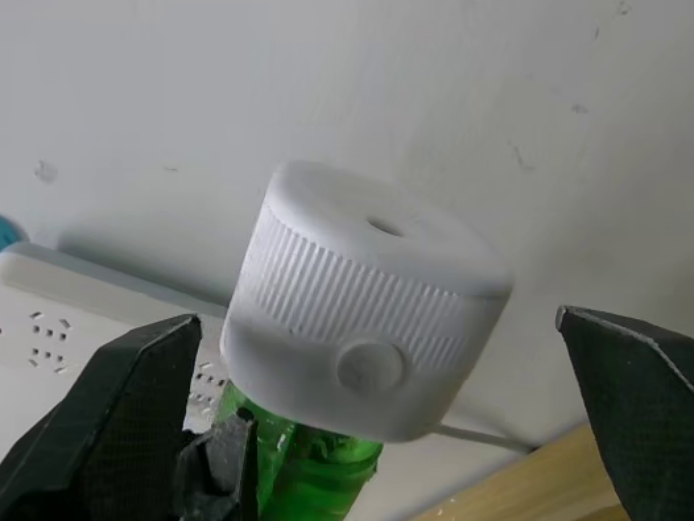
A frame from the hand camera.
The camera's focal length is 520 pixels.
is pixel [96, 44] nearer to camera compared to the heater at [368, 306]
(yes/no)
No

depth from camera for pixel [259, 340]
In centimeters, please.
9.1 cm

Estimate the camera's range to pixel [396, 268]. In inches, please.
3.3 in

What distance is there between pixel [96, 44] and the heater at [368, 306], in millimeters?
179 mm

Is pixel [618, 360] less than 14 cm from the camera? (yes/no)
Yes

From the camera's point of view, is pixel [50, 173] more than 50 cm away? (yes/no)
No

